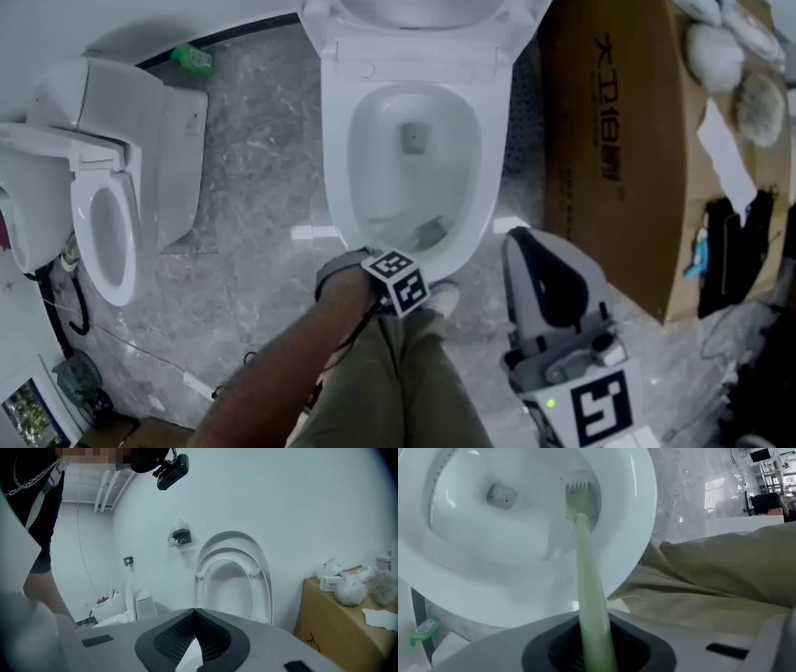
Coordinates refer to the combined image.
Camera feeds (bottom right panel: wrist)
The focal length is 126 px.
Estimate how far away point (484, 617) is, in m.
0.10
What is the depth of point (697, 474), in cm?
70.4
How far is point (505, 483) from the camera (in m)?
0.31
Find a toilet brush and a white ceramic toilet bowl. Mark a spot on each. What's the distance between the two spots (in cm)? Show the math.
Toilet brush: pixel (587, 579), depth ≈ 10.4 cm
White ceramic toilet bowl: pixel (635, 477), depth ≈ 12.7 cm
Difference in the image plane ≈ 11.7 cm
Depth difference = 12.7 - 10.4 = 2.3 cm
Straight-line distance = √(difference in the image plane² + depth difference²) = √(11.7² + 2.3²) = 11.9 cm
